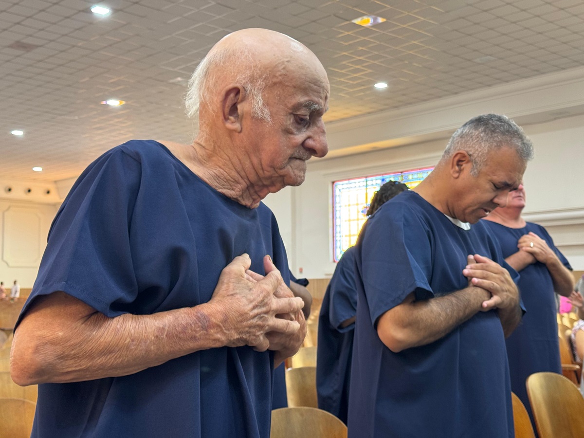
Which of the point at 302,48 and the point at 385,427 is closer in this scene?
the point at 302,48

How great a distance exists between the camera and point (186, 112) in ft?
5.27

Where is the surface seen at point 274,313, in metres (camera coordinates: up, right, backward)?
(-0.19, -0.04, -1.34)

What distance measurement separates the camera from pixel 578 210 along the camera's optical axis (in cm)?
880

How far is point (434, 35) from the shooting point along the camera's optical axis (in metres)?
7.14

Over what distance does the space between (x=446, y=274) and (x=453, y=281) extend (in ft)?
0.13

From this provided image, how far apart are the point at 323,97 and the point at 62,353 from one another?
29.0 inches

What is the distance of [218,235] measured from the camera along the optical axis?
4.35 ft

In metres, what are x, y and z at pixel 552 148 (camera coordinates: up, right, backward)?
(0.99, 3.65, -9.09)

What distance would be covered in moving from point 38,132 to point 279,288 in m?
11.0

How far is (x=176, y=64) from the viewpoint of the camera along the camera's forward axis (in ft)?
26.2

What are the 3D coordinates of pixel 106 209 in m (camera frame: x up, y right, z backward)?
(0.02, -0.34, -1.17)

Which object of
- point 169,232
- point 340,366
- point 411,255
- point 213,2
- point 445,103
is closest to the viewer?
point 169,232

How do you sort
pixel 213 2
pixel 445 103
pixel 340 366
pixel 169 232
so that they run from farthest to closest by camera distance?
pixel 445 103, pixel 213 2, pixel 340 366, pixel 169 232

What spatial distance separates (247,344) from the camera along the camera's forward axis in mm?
1330

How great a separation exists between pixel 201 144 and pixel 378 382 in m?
1.10

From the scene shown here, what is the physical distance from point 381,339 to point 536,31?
607 centimetres

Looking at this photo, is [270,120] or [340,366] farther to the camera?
[340,366]

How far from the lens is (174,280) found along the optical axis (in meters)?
1.24

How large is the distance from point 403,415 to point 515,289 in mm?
625

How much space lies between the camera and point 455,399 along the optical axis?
2055 mm

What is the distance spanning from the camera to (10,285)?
16953 millimetres

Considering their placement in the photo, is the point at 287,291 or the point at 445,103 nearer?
the point at 287,291
